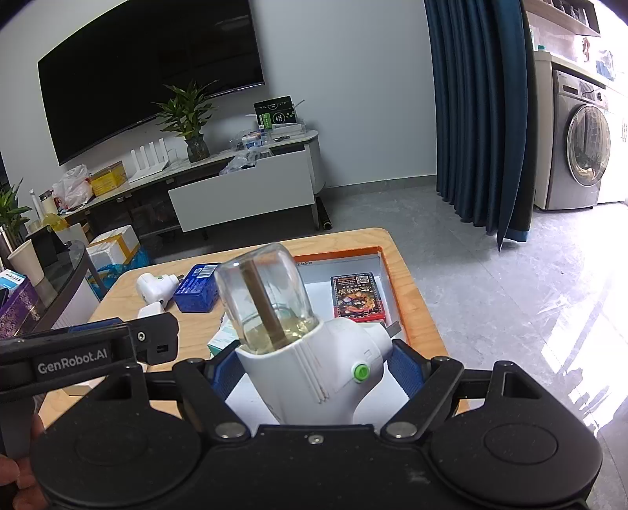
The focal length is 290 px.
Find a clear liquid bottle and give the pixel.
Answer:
(289,302)

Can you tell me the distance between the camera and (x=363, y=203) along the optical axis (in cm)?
155.9

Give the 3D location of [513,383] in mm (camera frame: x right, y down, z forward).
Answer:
(64, 35, 74)

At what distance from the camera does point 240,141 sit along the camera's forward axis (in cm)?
124.8

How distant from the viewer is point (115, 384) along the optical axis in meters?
0.07

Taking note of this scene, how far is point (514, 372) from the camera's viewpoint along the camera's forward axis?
0.247 ft

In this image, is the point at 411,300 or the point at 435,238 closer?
the point at 411,300

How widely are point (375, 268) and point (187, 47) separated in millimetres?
1460

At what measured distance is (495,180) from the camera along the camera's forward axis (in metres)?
0.97

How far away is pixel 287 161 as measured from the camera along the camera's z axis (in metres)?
1.07

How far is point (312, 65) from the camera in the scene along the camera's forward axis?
1203mm

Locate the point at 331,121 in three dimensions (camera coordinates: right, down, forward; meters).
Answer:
(0.087, -0.815, 1.397)

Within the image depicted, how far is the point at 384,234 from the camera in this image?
0.51 m

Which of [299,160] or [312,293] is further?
[299,160]

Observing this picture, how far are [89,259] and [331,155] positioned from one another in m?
1.30

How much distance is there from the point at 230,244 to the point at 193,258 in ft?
2.90

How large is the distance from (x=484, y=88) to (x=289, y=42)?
3.104 ft

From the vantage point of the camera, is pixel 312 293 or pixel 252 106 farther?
pixel 252 106
